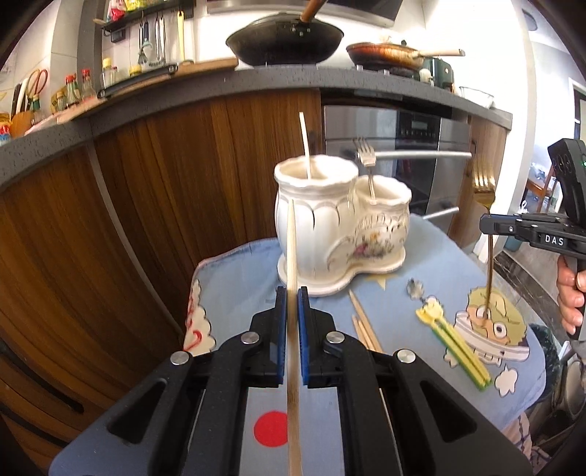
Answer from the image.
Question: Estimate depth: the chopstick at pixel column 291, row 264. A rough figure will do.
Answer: Close to 6 inches.

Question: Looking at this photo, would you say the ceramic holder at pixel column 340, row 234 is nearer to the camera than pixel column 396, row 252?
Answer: yes

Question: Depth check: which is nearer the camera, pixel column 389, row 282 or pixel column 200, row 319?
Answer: Pixel column 200, row 319 is closest.

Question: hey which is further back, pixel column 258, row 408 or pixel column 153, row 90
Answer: pixel column 153, row 90

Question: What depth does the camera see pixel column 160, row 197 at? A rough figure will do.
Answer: Pixel column 160, row 197 sits about 16 inches away.

